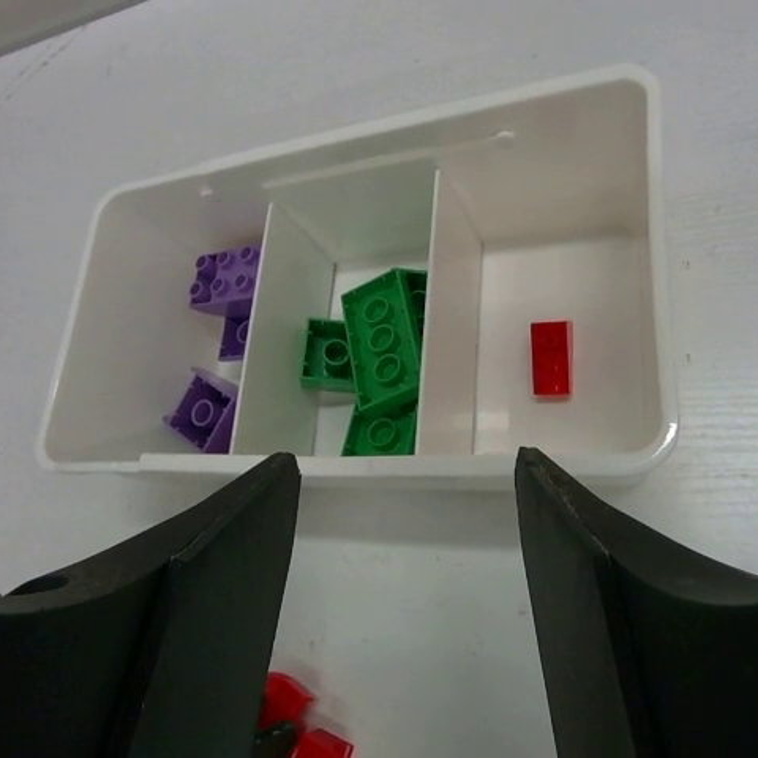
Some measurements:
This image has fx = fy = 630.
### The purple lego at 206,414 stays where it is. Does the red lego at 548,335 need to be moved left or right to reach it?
left

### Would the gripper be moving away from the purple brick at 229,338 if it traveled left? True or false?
false

